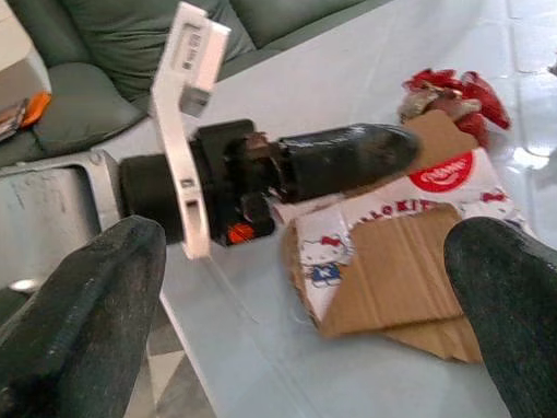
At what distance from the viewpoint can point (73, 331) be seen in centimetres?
6.0

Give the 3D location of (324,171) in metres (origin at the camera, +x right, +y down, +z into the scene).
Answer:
(0.021, -0.018, 0.211)

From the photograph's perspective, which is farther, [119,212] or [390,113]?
[390,113]

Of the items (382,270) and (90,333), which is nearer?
(90,333)

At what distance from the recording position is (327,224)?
254mm

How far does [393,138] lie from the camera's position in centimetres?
22.9

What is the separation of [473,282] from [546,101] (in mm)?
270

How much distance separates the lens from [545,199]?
0.768 feet

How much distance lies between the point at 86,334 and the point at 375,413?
0.14 m

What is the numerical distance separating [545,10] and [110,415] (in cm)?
49.5

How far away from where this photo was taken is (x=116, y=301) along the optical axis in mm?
72

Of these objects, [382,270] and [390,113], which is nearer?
[382,270]

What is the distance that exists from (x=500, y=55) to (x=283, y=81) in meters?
0.20

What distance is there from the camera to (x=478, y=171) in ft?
0.78

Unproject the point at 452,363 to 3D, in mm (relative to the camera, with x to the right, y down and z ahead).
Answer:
(69, 62, 178)

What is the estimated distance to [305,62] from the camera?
464 millimetres

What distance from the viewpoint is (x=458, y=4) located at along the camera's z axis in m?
0.48

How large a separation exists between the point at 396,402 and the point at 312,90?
0.30m

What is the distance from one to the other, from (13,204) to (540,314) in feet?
0.63

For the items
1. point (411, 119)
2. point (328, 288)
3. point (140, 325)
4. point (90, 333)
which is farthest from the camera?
point (411, 119)

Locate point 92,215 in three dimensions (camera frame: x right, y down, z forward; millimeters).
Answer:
(-87, 3, 203)

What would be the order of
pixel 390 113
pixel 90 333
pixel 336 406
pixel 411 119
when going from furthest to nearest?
1. pixel 390 113
2. pixel 411 119
3. pixel 336 406
4. pixel 90 333

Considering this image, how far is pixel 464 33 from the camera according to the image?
0.42 metres
